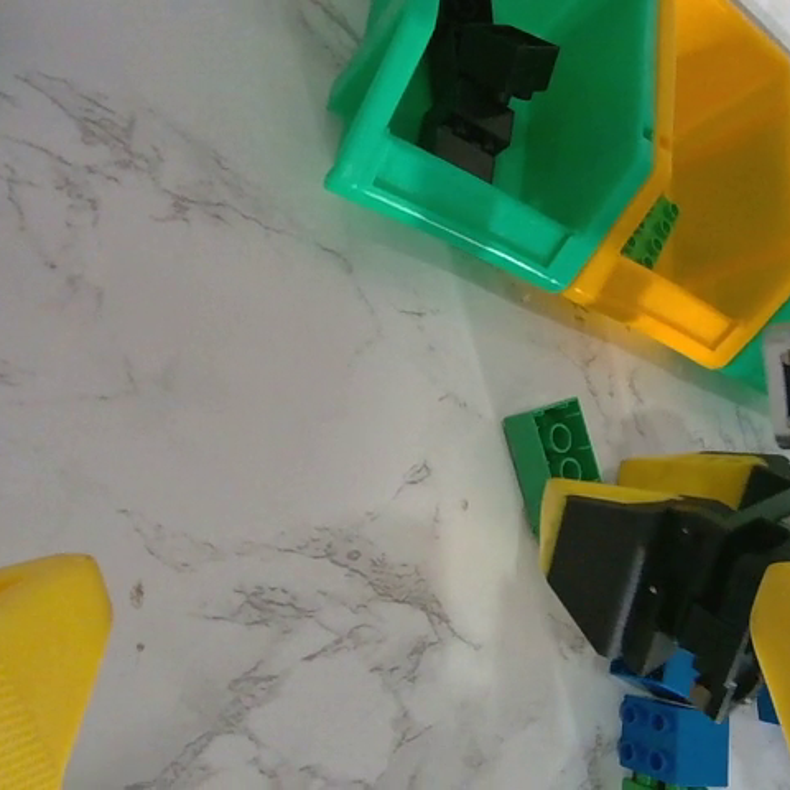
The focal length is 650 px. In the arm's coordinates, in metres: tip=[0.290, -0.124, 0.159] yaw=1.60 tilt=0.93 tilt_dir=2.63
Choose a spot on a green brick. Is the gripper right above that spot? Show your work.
Green brick: at (548, 443)
Where the gripper would land: (180, 566)
Gap right in the image ≈ 0.149 m
Gap up in the image ≈ 0.054 m
Image right, in the arm's axes = (cos(yaw), sin(yaw)) = (cos(1.60), sin(1.60)) = (-0.029, 1.000)
Image up, in the arm's axes = (-sin(yaw), cos(yaw)) = (-1.000, -0.029)
Move = gap right · image right + gap up · image up = 0.149 · (-0.029, 1.000) + 0.054 · (-1.000, -0.029) = (-0.058, 0.147) m
New position = tip + move = (0.290, -0.124) + (-0.058, 0.147) = (0.232, 0.023) m
Distance to move = √((-0.058)² + 0.147²) = 0.158 m
Lined up (within 0.02 m)? 0.158 ≥ 0.02, so no
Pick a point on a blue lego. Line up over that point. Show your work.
Blue lego: at (673, 744)
Where the gripper would land: (180, 566)
Gap right in the image ≈ 0.211 m
Gap up in the image ≈ -0.076 m
Image right, in the arm's axes = (cos(yaw), sin(yaw)) = (cos(1.60), sin(1.60)) = (-0.029, 1.000)
Image up, in the arm's axes = (-sin(yaw), cos(yaw)) = (-1.000, -0.029)
Move = gap right · image right + gap up · image up = 0.211 · (-0.029, 1.000) + (-0.076) · (-1.000, -0.029) = (0.070, 0.213) m
New position = tip + move = (0.290, -0.124) + (0.070, 0.213) = (0.360, 0.089) m
Distance to move = √(0.070² + 0.213²) = 0.224 m
Lined up already (within 0.02 m)? 0.224 ≥ 0.02, so no
